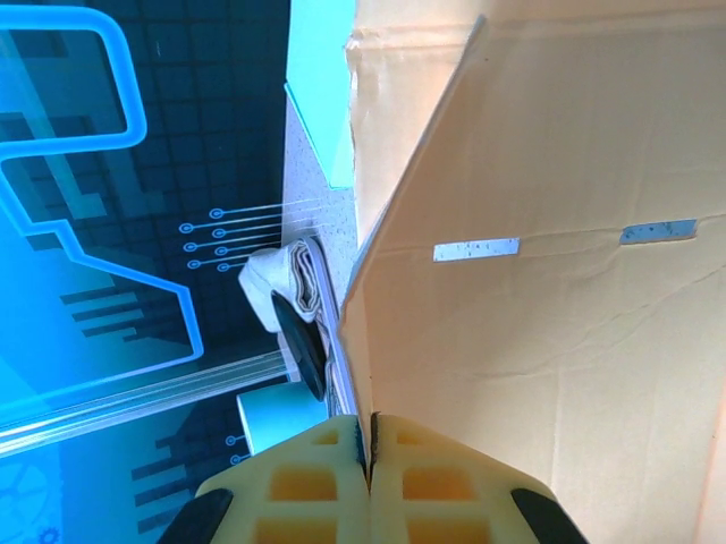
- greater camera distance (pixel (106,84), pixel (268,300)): pixel (268,300)
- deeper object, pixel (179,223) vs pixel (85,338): pixel (85,338)
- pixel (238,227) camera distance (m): 0.60
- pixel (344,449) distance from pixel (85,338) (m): 0.72
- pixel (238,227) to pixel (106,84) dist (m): 0.24
